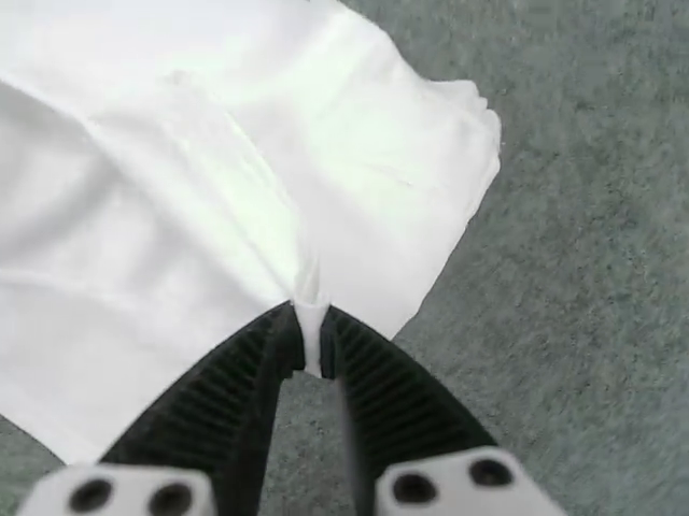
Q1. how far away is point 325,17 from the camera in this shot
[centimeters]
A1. approx. 21.5 centimetres

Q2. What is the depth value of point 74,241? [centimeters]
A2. approx. 20.7 centimetres

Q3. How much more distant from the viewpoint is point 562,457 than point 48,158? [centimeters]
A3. approx. 10.1 centimetres

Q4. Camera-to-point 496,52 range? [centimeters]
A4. approx. 24.2 centimetres

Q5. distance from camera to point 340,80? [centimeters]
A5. approx. 21.9 centimetres

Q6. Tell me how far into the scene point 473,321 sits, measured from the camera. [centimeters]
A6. approx. 26.5 centimetres

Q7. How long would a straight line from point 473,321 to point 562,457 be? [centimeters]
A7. approx. 11.3 centimetres

